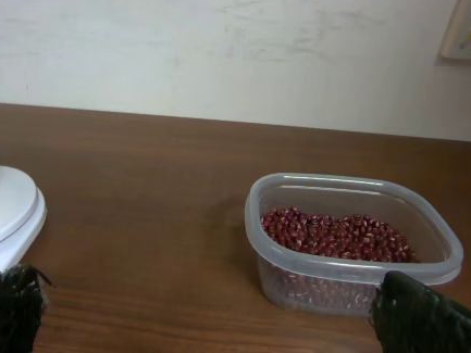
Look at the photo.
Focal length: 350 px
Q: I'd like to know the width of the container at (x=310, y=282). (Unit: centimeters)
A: 15.6 cm.
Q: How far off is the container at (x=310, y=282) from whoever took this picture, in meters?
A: 0.263 m.
